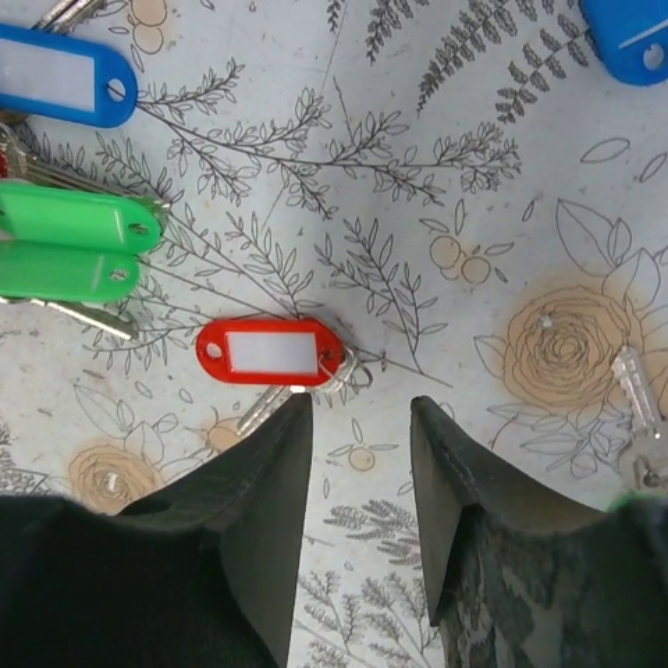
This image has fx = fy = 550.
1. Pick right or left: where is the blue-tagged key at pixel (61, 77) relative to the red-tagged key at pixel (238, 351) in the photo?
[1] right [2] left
[2]
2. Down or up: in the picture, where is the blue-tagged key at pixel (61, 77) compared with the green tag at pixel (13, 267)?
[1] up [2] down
[1]
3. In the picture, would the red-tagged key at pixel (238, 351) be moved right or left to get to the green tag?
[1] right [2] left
[2]
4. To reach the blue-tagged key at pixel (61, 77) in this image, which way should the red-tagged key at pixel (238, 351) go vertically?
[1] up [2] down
[1]
